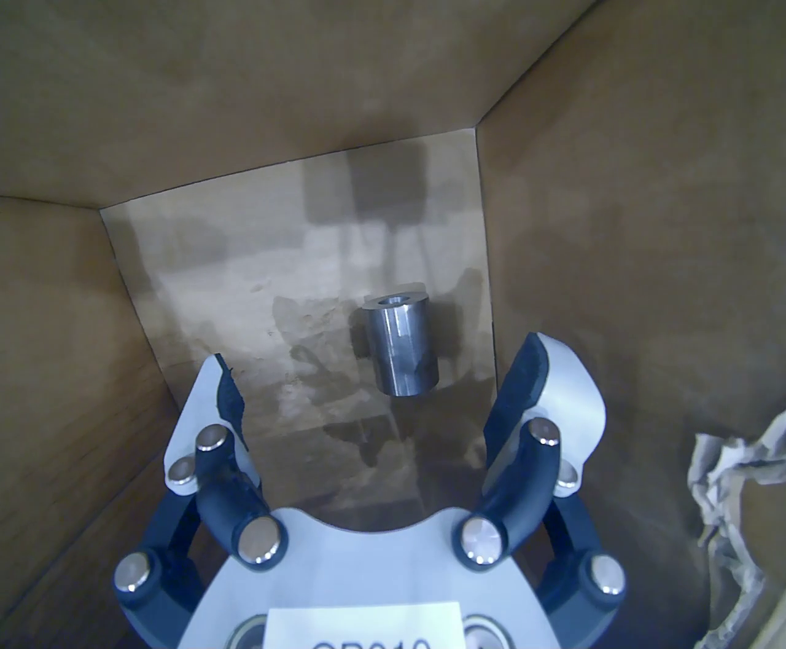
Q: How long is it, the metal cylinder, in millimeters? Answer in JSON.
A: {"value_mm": 59}
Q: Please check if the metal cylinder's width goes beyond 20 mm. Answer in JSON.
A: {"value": true}
